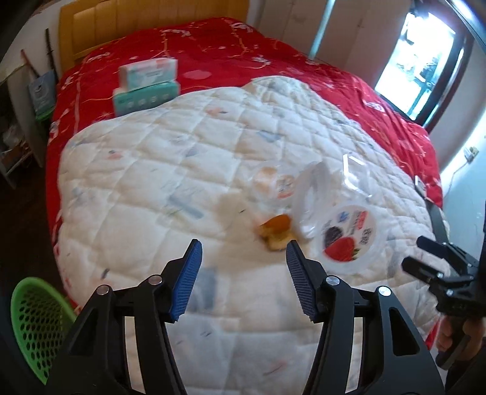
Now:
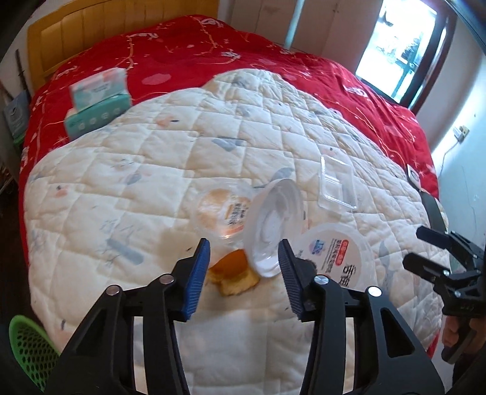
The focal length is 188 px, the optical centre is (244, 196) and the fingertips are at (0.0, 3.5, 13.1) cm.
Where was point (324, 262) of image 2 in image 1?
[349, 227]
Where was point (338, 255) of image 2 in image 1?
[359, 222]
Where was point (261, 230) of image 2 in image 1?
[301, 201]
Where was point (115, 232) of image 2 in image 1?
[176, 192]
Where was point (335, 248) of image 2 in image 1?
[357, 217]
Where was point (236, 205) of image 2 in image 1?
[282, 181]
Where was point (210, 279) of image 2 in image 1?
[260, 234]
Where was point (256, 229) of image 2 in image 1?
[297, 200]
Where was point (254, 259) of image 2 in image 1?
[295, 223]
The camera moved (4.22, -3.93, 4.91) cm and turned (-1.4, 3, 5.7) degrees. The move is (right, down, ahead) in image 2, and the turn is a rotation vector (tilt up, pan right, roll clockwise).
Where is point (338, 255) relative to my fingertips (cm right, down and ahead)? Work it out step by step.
Match in image 1: (359, 222)
Lens distortion: too large to triangulate
Depth by eye ≈ 14.3 cm
Right of the camera ≈ 8.2 cm
Down from the camera ≈ 5.2 cm
Offset = (right, down, depth) - fingertips = (8.2, 5.2, 14.3) - (0.0, 3.5, 13.1) = (8.2, 1.7, 1.2) cm
If I closed now, would that point be between the fingertips? no
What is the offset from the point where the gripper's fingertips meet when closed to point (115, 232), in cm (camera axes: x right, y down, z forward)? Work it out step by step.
Match in image 1: (176, 192)
Lens distortion: too large to triangulate
Depth by eye ≈ 16.0 cm
Right of the camera ≈ -13.5 cm
Down from the camera ≈ 3.9 cm
Offset = (right, down, depth) - fingertips = (-13.5, 3.9, 16.0) - (0.0, 3.5, 13.1) = (-13.5, 0.4, 2.9) cm
If I closed now, would that point be between the fingertips? no
